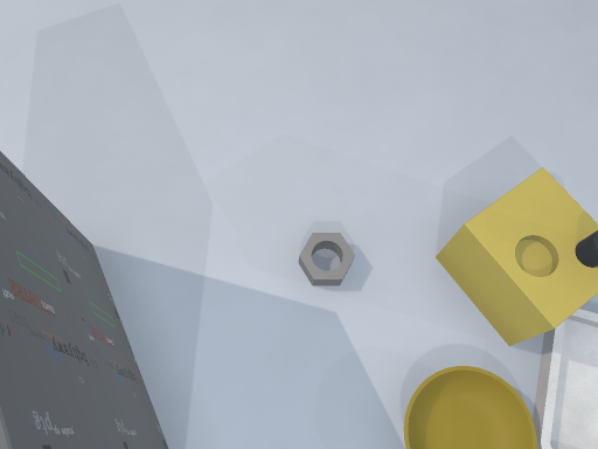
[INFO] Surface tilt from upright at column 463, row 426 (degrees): 90
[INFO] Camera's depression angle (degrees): 69
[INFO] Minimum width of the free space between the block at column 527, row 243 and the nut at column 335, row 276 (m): 0.069
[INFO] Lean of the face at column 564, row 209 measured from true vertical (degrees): 90
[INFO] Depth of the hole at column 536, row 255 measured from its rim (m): 0.009
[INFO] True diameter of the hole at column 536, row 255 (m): 0.030
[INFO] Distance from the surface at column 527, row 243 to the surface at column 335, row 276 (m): 0.141
